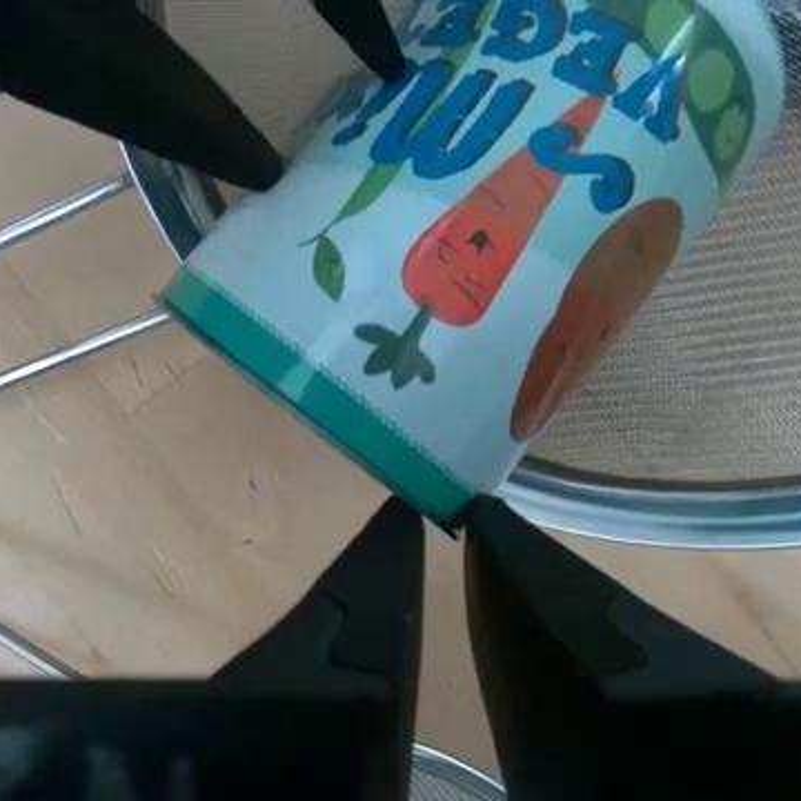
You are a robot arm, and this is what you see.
Sweeping left in the camera image, does the gripper travel away from or toward the metal strainer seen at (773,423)?
[A] toward
[B] away from
B

If the metal strainer were pushed directly toward the centre of the photo, which way would it move in the image, left or right?
[A] left
[B] right
A

